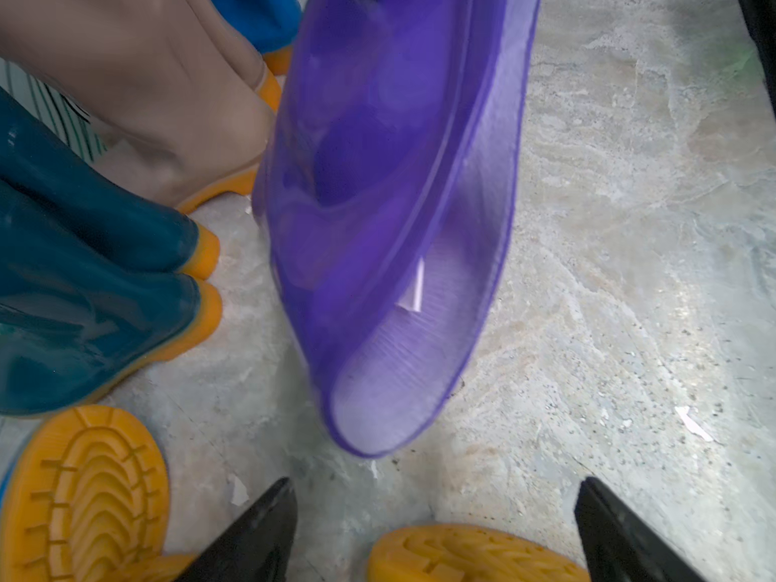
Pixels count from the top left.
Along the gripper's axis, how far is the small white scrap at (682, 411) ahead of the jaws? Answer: 8.8 cm ahead.
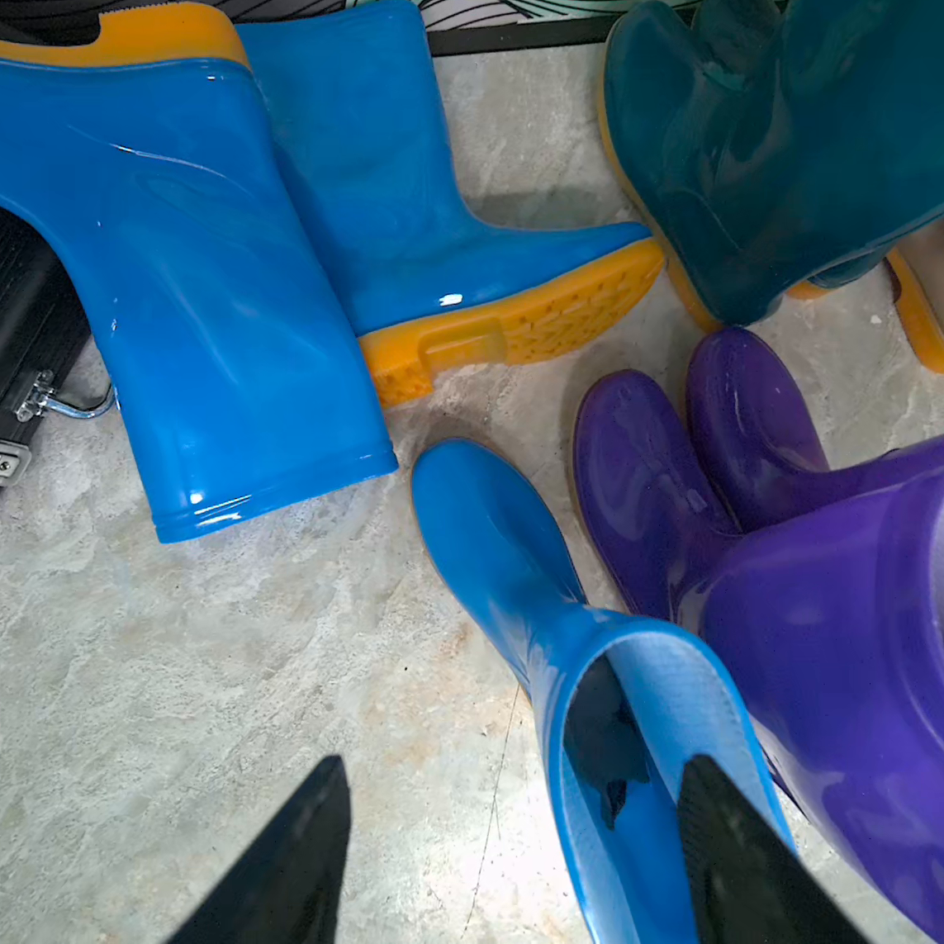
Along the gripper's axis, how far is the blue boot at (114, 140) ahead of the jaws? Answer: 29.3 cm ahead.
